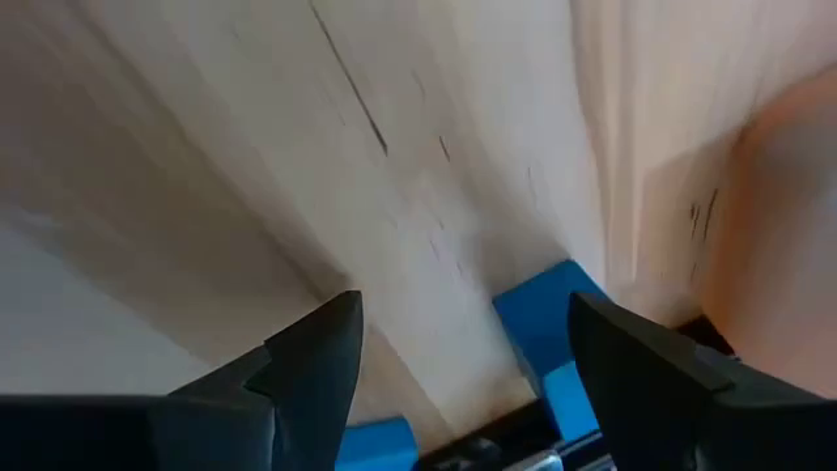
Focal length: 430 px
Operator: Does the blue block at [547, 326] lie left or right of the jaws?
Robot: Right
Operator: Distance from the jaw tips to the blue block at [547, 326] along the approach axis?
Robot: ~0.4 inches
